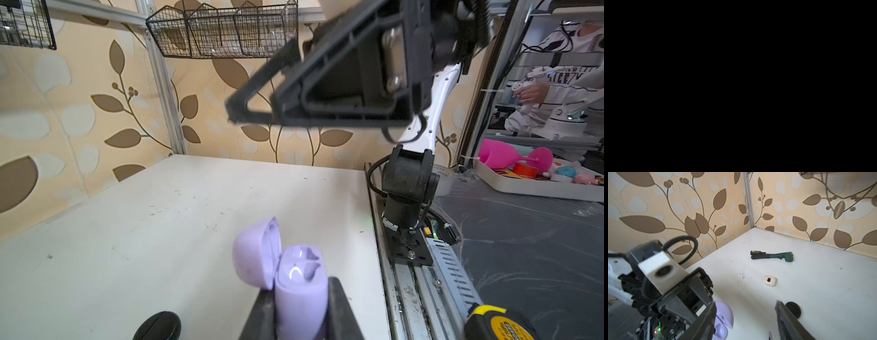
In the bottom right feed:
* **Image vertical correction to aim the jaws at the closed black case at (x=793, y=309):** down
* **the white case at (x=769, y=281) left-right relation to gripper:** right
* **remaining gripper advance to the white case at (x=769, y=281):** 9 inches
